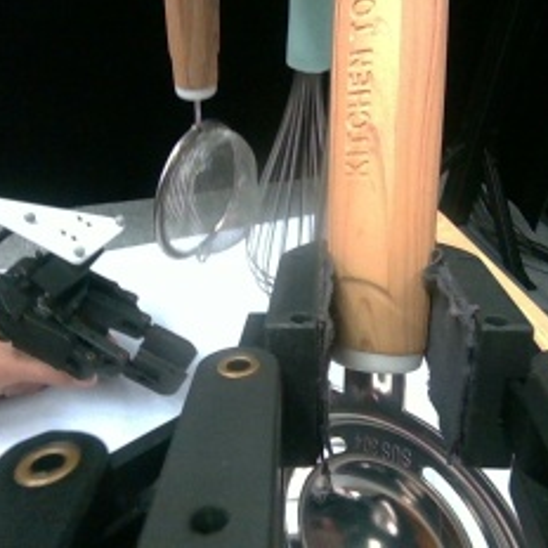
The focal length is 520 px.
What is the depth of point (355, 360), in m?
0.098
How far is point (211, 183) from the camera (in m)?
0.228
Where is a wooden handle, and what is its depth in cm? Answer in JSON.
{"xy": [390, 20], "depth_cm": 9.2}
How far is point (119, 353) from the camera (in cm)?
34.4
